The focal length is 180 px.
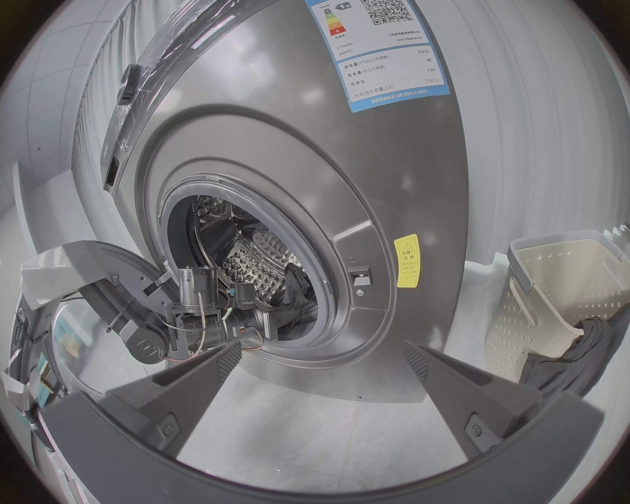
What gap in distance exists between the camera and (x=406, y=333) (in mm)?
190

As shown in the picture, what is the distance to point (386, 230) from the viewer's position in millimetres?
134

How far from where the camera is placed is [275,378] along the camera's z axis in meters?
0.479

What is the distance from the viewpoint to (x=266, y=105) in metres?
0.106

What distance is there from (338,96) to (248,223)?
54.5 centimetres

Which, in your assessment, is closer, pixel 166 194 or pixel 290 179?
pixel 290 179

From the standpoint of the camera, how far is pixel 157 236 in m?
0.271

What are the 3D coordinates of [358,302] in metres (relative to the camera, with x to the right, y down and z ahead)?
(0.049, 0.058, 0.192)

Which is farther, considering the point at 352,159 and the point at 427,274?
the point at 427,274

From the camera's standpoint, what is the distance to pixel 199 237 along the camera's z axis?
353 mm

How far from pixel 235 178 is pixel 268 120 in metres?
0.066

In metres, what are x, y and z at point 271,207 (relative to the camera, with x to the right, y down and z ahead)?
(-0.041, -0.042, 0.161)

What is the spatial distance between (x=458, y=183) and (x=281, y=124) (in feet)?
0.444

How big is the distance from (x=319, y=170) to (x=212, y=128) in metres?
0.113

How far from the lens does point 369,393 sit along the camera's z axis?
337mm

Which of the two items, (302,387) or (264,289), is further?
(264,289)

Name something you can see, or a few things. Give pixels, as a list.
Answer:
- cream laundry basket [569, 279]
- draped garment [577, 361]

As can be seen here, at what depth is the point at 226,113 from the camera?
0.118 metres
